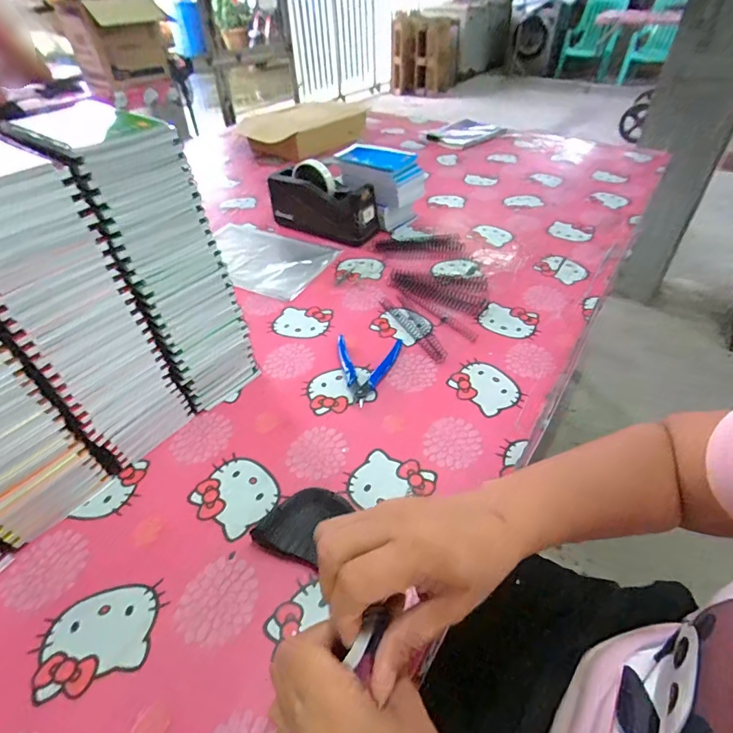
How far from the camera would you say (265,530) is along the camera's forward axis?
0.377m

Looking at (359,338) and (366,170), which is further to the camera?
(366,170)

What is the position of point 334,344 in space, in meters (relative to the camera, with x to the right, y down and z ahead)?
(-0.043, -0.029, 0.586)

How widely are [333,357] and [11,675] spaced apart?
1.338 ft

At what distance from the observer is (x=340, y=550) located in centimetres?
21.3

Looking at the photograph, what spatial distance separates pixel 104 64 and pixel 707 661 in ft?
7.959

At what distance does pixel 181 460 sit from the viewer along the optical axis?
18.07 inches

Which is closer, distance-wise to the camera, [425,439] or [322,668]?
[322,668]

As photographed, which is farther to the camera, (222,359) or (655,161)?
(655,161)

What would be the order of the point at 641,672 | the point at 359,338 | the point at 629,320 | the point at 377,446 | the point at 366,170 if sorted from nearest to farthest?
the point at 641,672
the point at 377,446
the point at 359,338
the point at 366,170
the point at 629,320

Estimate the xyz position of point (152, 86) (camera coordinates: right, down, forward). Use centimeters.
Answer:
(-96.0, -125.4, 195.0)

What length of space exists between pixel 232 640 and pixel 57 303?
11.58 inches

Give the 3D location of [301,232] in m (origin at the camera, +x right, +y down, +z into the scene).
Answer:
(-0.121, -0.251, 0.814)

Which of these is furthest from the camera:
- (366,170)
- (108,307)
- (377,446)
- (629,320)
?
(629,320)

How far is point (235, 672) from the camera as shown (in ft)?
1.064

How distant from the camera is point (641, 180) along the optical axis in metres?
0.994

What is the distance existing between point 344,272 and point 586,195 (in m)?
0.557

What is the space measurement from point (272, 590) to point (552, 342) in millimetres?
455

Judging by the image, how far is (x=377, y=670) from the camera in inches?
8.19

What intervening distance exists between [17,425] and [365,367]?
35.0cm

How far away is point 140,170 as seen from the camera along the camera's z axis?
0.357m

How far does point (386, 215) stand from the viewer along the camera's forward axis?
0.800 metres

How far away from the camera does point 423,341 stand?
23.17 inches
